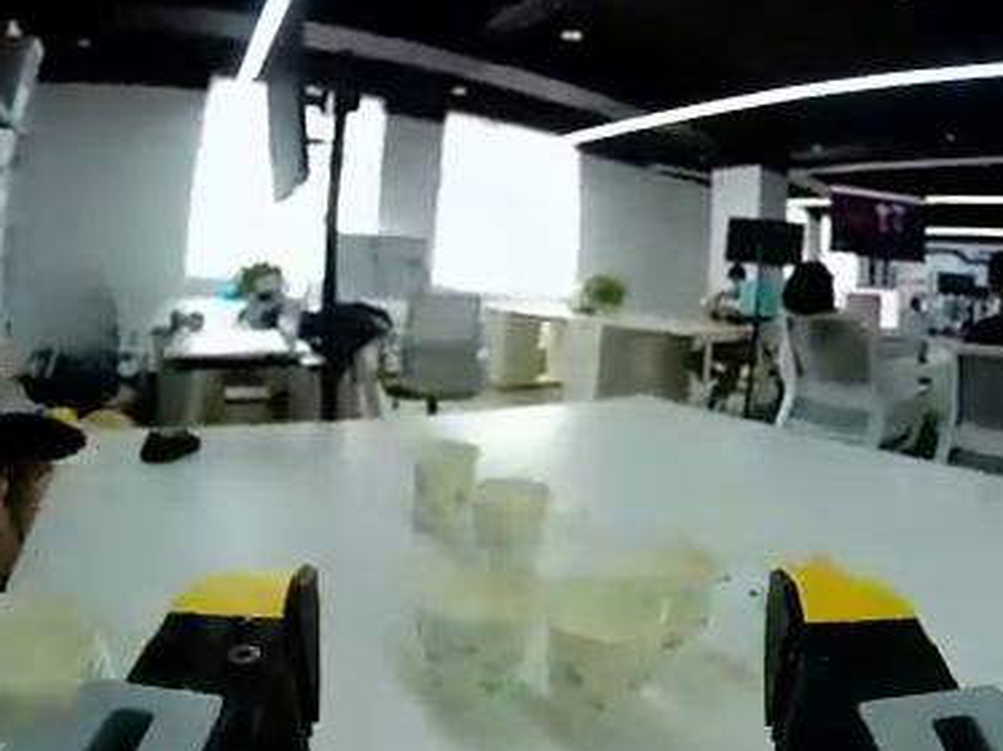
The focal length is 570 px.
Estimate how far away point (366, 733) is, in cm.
25.1
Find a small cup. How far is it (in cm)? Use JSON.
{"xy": [510, 508], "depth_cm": 43.2}
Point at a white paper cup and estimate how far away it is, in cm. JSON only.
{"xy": [443, 476], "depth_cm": 53.4}
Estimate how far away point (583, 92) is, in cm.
479.8
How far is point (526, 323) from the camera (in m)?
5.267
